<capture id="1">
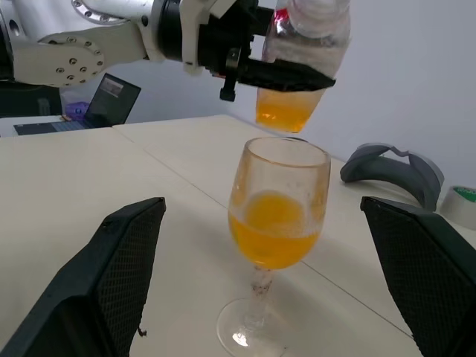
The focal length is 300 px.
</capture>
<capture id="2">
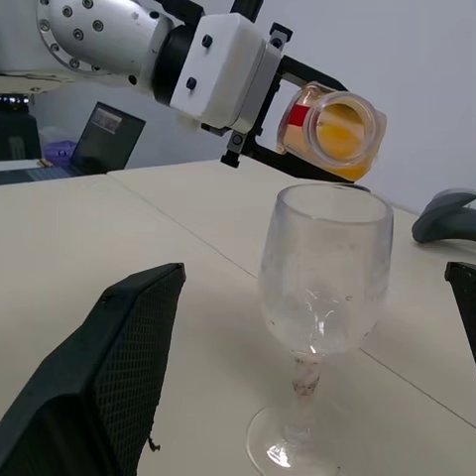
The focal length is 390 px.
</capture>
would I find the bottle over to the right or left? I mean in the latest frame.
right

